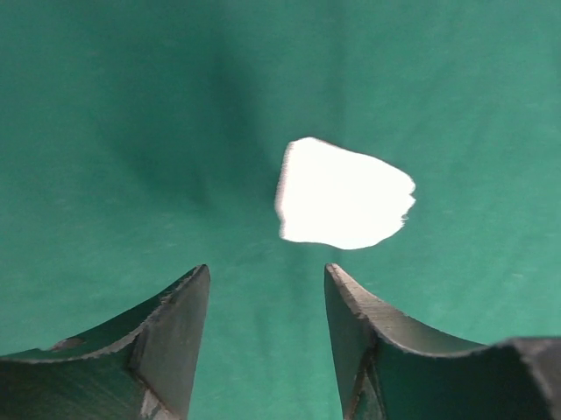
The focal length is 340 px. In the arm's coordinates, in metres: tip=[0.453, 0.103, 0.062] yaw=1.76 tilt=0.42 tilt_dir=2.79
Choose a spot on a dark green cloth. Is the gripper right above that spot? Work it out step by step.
Dark green cloth: at (151, 114)
Going straight down, the gripper lands at: (252, 222)
Offset right in the image ≈ -0.042 m
Offset up in the image ≈ 0.060 m
Image right, in the arm's axes = (cos(yaw), sin(yaw)) = (cos(1.76), sin(1.76)) = (-0.188, 0.982)
Image up, in the arm's axes = (-sin(yaw), cos(yaw)) = (-0.982, -0.188)
Move = offset right · image right + offset up · image up = -0.042 · (-0.188, 0.982) + 0.060 · (-0.982, -0.188) = (-0.051, -0.053) m
New position = tip + move = (0.453, 0.103) + (-0.051, -0.053) = (0.402, 0.050) m
Length of the move = √((-0.051)² + (-0.053)²) = 0.074 m
Lined up (within 0.02 m)? 0.074 ≥ 0.02, so no
